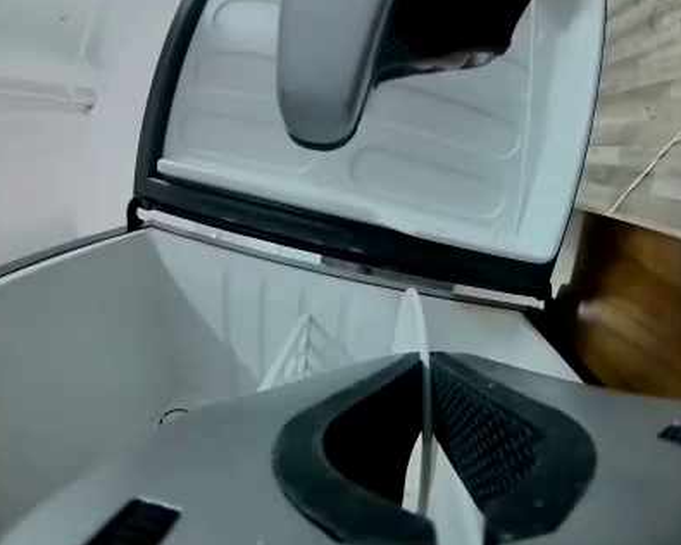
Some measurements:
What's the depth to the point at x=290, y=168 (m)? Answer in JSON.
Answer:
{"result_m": 0.237}
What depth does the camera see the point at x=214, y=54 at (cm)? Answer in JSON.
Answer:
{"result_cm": 21.2}
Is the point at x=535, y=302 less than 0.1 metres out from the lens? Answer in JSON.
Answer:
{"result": false}
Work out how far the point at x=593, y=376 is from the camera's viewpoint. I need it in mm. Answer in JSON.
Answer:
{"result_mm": 150}
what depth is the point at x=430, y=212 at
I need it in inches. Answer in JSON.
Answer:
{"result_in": 8.1}
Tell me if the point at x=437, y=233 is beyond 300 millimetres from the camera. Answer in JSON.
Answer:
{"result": false}
